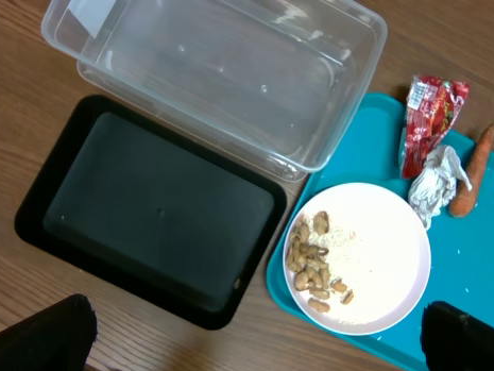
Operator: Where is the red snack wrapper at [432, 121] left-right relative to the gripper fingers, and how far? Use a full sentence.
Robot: The TCP must translate sideways to align with the red snack wrapper at [432, 121], by 21.6 cm to the right.
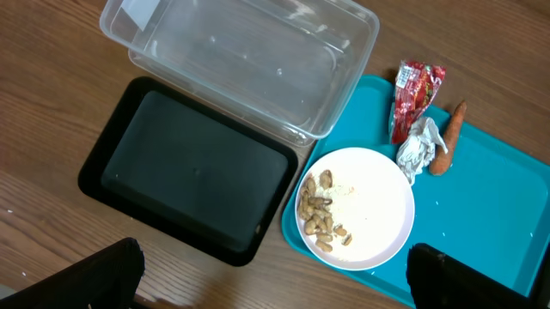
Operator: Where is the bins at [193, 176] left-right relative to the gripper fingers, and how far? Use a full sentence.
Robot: The TCP must translate sideways to align with the bins at [193, 176], by 12.6 cm to the left.
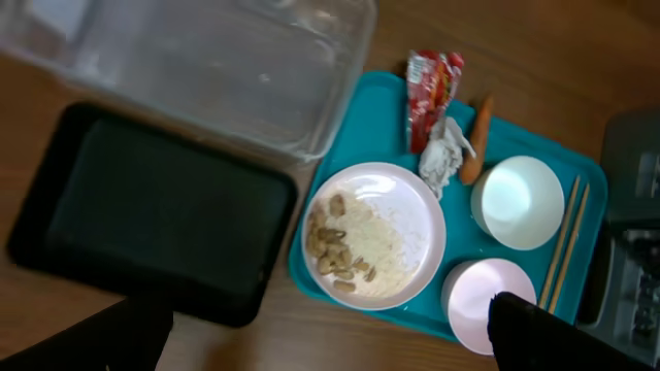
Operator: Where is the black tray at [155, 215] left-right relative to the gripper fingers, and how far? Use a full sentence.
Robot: The TCP must translate sideways to align with the black tray at [155, 215], by 21.1 cm to the left.
